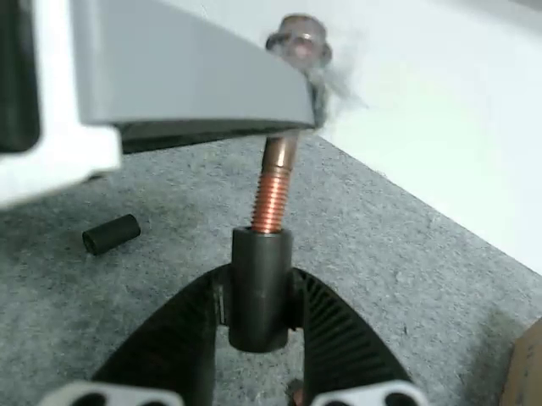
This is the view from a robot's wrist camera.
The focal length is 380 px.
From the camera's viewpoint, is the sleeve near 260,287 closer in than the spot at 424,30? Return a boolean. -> True
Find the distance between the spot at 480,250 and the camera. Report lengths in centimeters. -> 40.6
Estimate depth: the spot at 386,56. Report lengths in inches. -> 17.3
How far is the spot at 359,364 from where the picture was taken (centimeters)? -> 8.5
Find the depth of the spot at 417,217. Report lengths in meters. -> 0.423
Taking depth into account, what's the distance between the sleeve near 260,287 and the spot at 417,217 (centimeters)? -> 34.9
